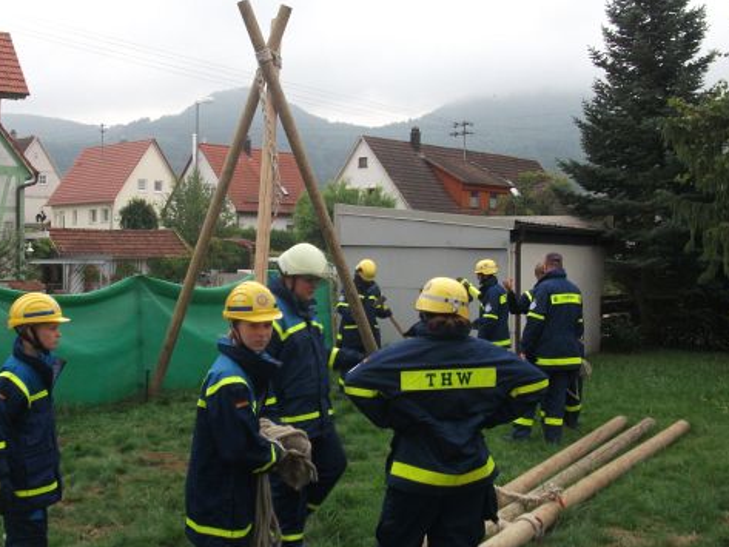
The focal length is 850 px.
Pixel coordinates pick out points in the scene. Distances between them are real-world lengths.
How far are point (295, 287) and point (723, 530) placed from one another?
361cm

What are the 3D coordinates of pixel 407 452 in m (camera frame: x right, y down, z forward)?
(0.21, 0.87, 4.15)

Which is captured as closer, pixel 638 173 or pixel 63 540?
pixel 63 540

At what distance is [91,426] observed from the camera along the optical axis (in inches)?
373

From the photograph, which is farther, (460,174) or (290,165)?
(290,165)

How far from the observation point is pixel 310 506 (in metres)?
5.88

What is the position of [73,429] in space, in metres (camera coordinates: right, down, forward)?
(-3.23, 1.73, 9.26)

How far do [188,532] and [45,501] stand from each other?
0.99 m

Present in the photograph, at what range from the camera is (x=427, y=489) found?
405cm

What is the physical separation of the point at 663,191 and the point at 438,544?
1386 centimetres

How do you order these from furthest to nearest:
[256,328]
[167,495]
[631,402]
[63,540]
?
[631,402] → [167,495] → [63,540] → [256,328]

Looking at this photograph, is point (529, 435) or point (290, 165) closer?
point (529, 435)

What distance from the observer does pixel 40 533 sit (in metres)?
4.46

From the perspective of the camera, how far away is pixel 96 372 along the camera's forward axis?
34.3 ft

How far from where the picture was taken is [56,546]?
18.7 feet

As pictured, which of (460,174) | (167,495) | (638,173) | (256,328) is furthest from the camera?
(460,174)

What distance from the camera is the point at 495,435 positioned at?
932cm

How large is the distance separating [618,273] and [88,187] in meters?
46.8

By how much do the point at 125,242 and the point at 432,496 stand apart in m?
31.3

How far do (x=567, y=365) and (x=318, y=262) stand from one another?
14.9 ft

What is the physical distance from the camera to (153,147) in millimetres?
58074

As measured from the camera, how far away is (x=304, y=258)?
5.30m

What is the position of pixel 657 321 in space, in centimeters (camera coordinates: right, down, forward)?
(654, 107, 1935)
